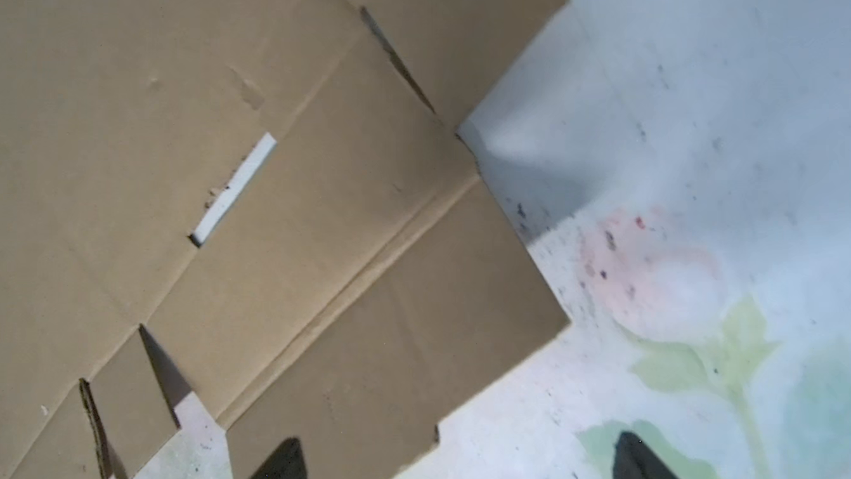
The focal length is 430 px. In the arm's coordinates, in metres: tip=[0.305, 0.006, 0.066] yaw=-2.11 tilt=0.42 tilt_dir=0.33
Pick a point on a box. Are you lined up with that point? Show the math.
Box: at (98, 78)
Where the gripper would land: (501, 339)
Offset right in the image ≈ -0.164 m
Offset up in the image ≈ 0.084 m
Image right, in the arm's axes = (cos(yaw), sin(yaw)) = (cos(-2.11), sin(-2.11)) = (-0.513, -0.858)
Image up, in the arm's axes = (-sin(yaw), cos(yaw)) = (0.858, -0.513)
Move = offset right * image right + offset up * image up = -0.164 * (-0.513, -0.858) + 0.084 * (0.858, -0.513) = (0.156, 0.098) m
Target = tip + move = (0.305, 0.006) + (0.156, 0.098) = (0.461, 0.104) m
Distance to move = sqrt(0.156^2 + 0.098^2) = 0.184 m
Lined up (within 0.02 m)? 0.184 >= 0.02, so no
